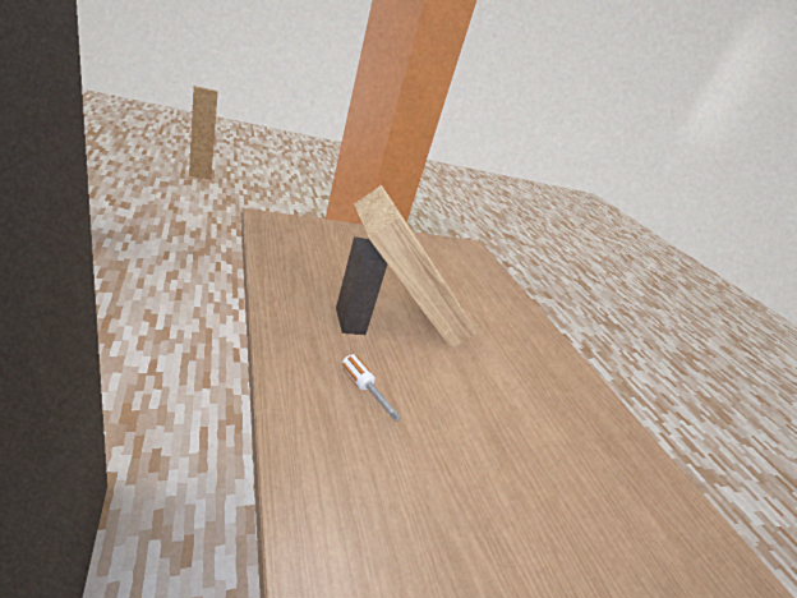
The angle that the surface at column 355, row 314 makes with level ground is 90 degrees.
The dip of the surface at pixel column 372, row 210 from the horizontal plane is 47 degrees.
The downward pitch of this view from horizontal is 30 degrees.
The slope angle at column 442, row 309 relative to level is 90 degrees.
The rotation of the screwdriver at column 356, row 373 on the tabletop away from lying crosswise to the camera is 52 degrees.
